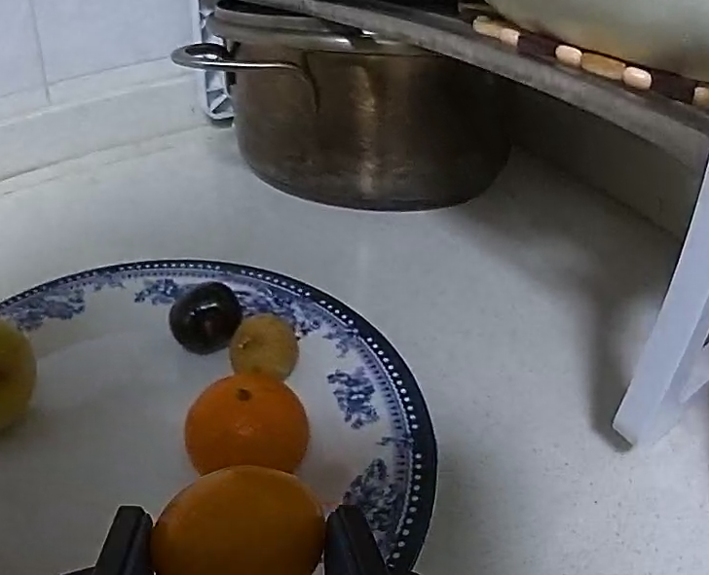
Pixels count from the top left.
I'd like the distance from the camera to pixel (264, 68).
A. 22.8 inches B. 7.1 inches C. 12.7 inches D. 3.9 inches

C.

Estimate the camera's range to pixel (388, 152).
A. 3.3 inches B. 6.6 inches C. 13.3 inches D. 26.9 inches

C.

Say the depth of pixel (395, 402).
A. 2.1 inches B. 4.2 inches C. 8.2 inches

C.

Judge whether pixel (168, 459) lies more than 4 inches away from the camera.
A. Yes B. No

A.

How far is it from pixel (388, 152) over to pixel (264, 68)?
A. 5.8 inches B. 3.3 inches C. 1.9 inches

B.

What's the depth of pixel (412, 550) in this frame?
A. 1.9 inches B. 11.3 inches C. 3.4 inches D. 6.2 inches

D.

